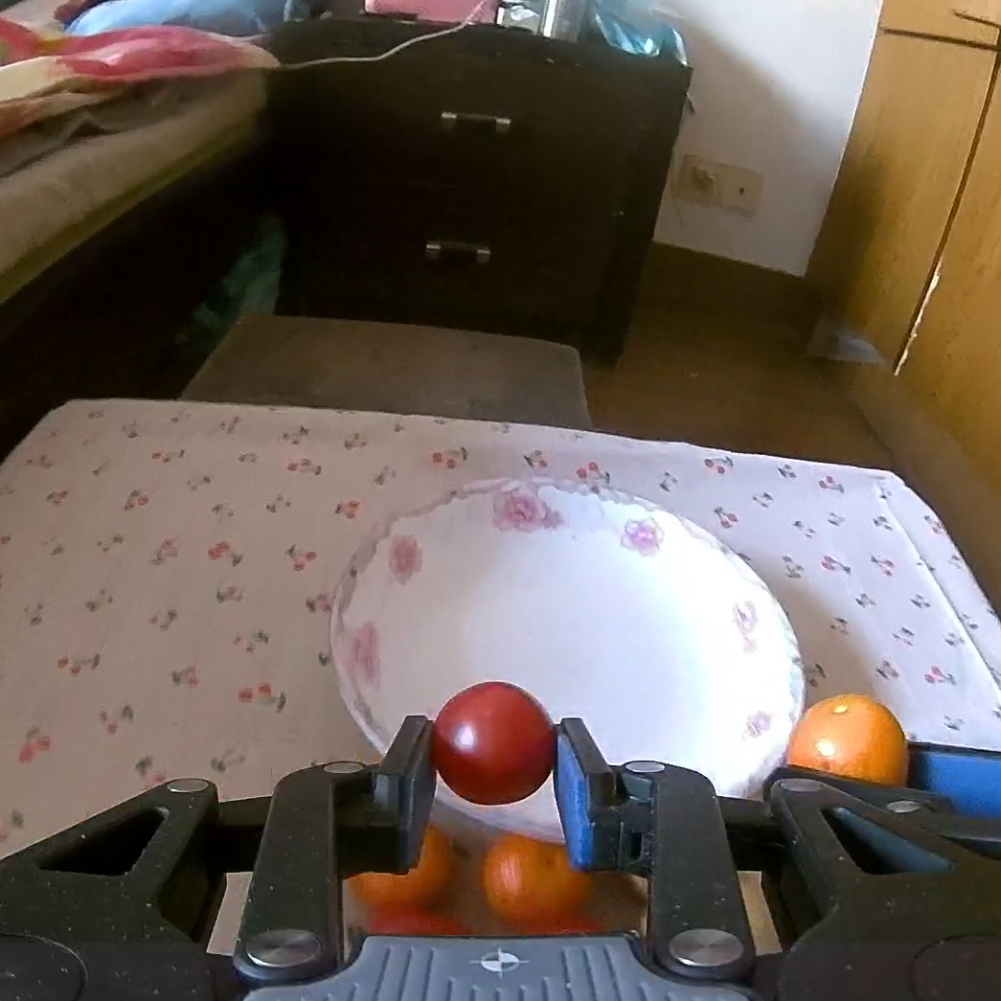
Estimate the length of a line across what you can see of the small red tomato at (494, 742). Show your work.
Actual span ≈ 2.6 cm
Edges: (494, 682), (494, 806)
Span in the image = 806 - 682 = 124 px
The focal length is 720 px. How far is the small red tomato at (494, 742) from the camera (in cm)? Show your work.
Depth = focal length · actual span / span in the image = 720 · 2.6 / 124 = 15.1 cm
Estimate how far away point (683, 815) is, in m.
0.089
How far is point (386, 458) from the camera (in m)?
0.391
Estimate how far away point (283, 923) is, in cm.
6.4
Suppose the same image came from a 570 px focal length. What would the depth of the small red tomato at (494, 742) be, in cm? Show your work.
Depth = focal length · actual span / span in the image = 570 · 2.6 / 124 = 12.0 cm
